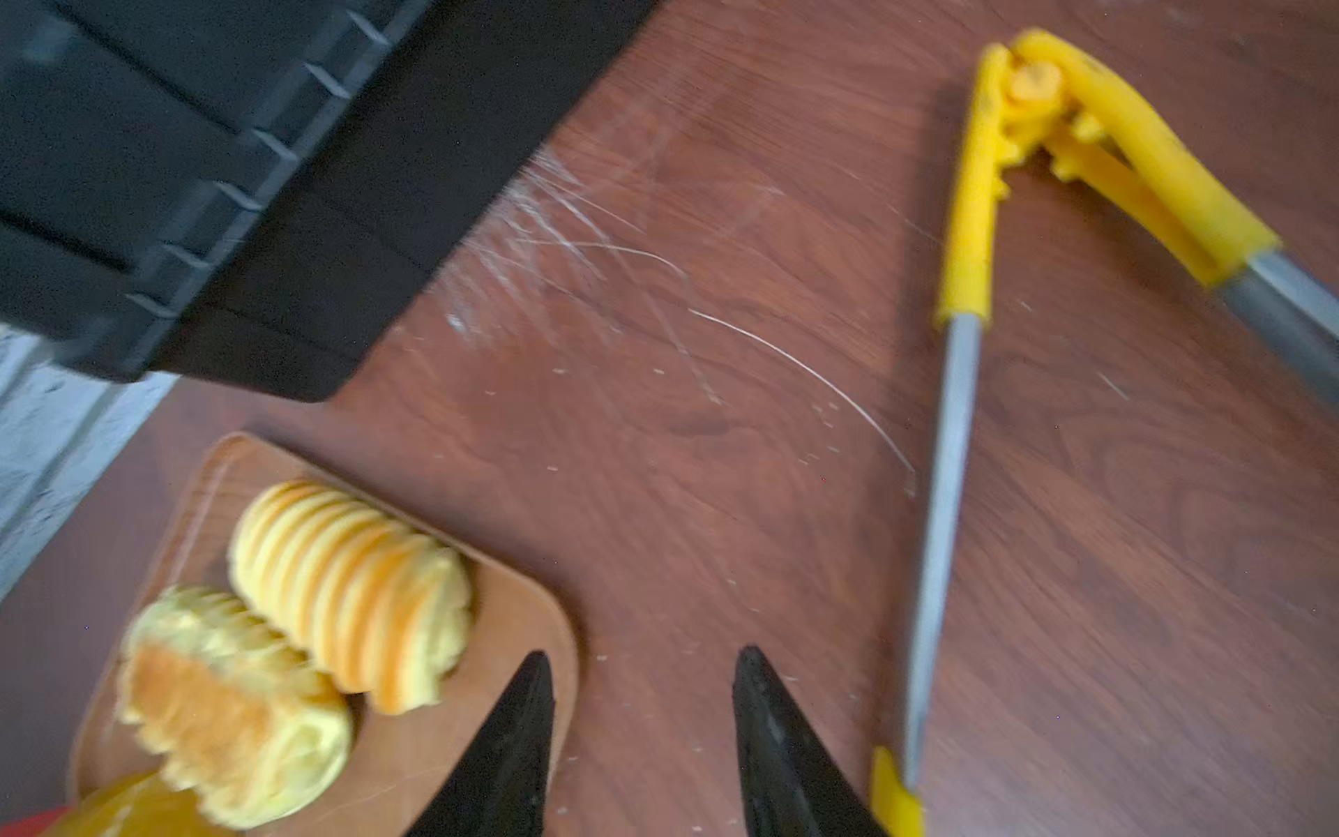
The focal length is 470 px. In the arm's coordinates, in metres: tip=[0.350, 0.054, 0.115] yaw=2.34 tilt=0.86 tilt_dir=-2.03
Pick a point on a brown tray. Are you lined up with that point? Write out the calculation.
Brown tray: at (406, 751)
Going straight down, the gripper lands at: (740, 637)
Gap right in the image ≈ -0.157 m
Gap up in the image ≈ -0.051 m
Image right, in the arm's axes = (cos(yaw), sin(yaw)) = (cos(2.34), sin(2.34)) = (-0.696, 0.718)
Image up, in the arm's axes = (-sin(yaw), cos(yaw)) = (-0.718, -0.696)
Move = gap right × image right + gap up × image up = -0.157 × (-0.696, 0.718) + (-0.051) × (-0.718, -0.696) = (0.146, -0.077) m
New position = tip + move = (0.350, 0.054) + (0.146, -0.077) = (0.496, -0.023) m
Length of the move = √(0.146² + (-0.077)²) = 0.165 m
Lined up (within 0.02 m)? 0.165 ≥ 0.02, so no
